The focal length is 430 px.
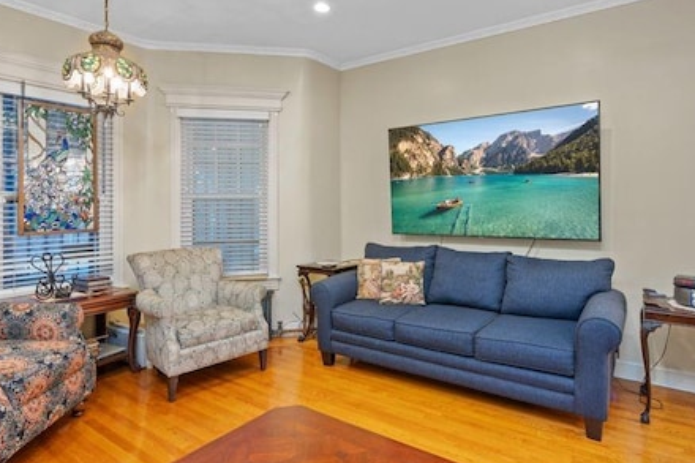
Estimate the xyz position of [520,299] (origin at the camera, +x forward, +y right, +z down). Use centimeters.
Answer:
(303, 125, 49)

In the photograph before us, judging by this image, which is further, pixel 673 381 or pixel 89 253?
pixel 89 253

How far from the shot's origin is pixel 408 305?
3.43m

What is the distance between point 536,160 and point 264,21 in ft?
8.19

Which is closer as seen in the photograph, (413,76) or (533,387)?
(533,387)

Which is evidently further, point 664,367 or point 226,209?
point 226,209

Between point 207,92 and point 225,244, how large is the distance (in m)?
1.45

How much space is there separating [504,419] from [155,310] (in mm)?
2393

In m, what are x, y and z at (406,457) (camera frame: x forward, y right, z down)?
(1.50, 0.21, 0.77)

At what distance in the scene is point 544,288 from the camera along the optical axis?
2959 millimetres

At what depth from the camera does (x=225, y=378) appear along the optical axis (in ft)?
11.1

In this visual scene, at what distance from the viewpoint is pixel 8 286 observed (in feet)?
11.1

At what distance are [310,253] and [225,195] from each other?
1007 millimetres

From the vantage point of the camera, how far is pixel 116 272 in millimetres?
3942

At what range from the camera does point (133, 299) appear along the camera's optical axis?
347cm

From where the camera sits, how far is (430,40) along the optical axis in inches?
150

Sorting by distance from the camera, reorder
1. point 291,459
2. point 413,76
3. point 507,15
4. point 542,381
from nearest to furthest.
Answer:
point 291,459
point 542,381
point 507,15
point 413,76

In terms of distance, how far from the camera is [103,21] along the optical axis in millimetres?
3600

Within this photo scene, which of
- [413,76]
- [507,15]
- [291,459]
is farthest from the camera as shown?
[413,76]

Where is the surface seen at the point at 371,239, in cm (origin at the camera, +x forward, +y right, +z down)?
(446, 27, 7)

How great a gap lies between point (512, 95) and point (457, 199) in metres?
1.00

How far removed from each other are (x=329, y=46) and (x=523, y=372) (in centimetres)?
327

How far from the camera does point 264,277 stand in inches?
170
